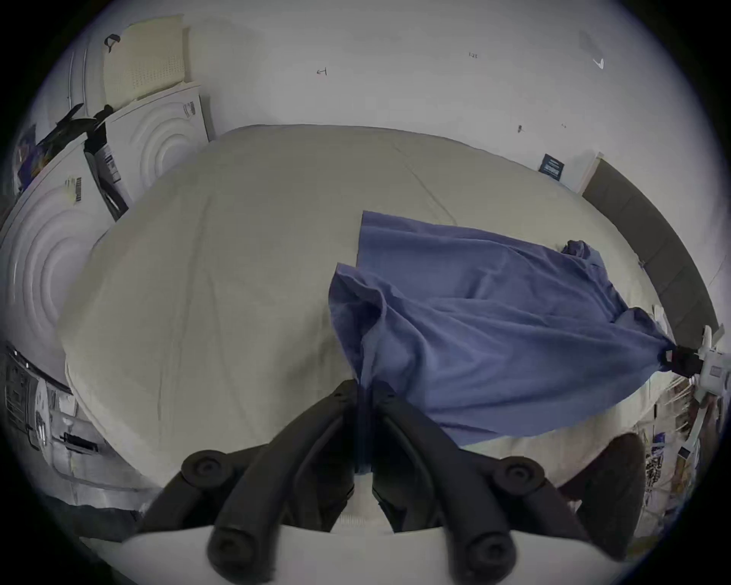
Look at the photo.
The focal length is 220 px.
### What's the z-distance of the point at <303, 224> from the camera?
0.304 m

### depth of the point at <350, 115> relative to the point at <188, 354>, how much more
0.593 m

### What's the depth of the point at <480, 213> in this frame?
0.376 m

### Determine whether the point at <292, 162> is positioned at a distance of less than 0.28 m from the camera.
no

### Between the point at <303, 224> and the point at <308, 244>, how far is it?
0.048 m

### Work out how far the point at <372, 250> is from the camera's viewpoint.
0.275 m

